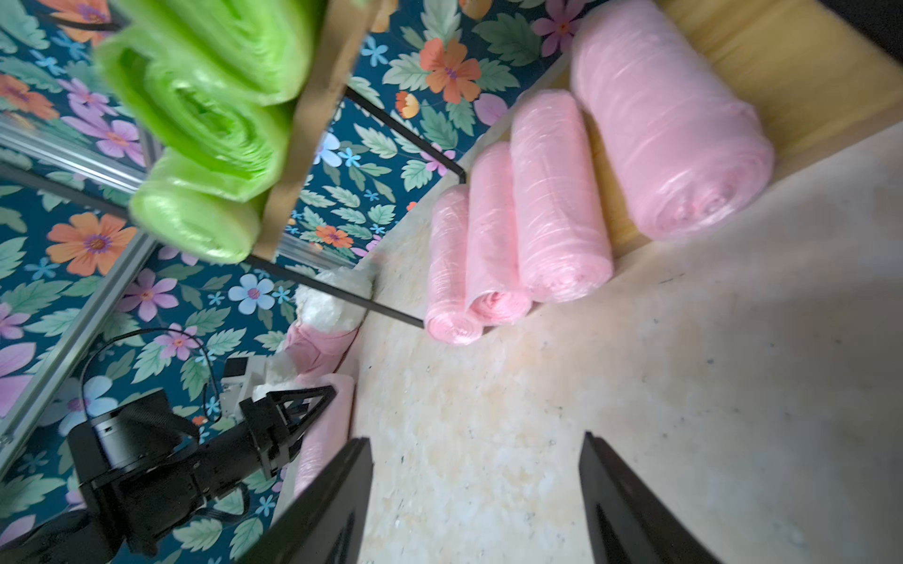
Input: From fingertips to the pale pink roll @ 562,238, what's the distance?
Output: about 10.5 centimeters
